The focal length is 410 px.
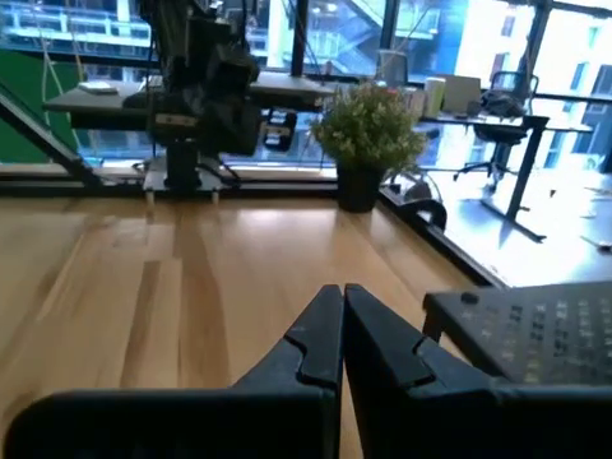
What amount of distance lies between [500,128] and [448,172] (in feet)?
3.251

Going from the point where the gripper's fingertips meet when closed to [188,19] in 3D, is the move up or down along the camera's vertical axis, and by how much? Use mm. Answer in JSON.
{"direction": "up", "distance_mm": 274}

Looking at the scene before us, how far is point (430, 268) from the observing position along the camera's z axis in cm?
56.5

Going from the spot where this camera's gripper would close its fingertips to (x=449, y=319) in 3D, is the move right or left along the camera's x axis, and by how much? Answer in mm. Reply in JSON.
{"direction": "right", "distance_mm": 67}

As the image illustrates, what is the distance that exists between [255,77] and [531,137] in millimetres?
3054

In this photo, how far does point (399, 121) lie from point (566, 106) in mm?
4471

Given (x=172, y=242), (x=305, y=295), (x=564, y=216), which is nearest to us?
(x=305, y=295)

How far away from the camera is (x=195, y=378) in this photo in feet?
1.120

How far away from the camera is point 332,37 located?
11.206 ft

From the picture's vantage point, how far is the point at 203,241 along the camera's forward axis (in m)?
0.575

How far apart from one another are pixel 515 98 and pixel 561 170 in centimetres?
186.6

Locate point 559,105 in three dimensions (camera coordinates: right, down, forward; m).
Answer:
(2.576, -1.266, 4.151)

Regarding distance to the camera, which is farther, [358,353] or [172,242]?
[172,242]

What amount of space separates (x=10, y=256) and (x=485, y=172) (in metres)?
3.996

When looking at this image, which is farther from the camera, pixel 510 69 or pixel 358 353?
pixel 510 69

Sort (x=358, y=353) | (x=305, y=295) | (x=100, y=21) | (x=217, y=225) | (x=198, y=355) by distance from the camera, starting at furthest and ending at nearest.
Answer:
(x=100, y=21), (x=217, y=225), (x=305, y=295), (x=198, y=355), (x=358, y=353)

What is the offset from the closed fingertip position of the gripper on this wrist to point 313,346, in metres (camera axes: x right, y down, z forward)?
(-0.010, 0.001, -0.039)

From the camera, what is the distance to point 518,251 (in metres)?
2.749

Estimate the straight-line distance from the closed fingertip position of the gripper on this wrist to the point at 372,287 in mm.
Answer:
407

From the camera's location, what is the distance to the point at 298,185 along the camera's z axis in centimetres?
78.5

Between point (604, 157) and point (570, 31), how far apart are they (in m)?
1.478

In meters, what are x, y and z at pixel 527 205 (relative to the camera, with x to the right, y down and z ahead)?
(1.933, -0.206, 3.574)

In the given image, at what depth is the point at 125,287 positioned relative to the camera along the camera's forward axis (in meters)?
0.455

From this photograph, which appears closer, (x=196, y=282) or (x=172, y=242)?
(x=196, y=282)

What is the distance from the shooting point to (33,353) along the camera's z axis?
0.349 meters

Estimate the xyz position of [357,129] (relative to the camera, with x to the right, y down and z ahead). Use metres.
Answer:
(0.080, -0.155, 0.637)

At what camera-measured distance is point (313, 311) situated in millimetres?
85
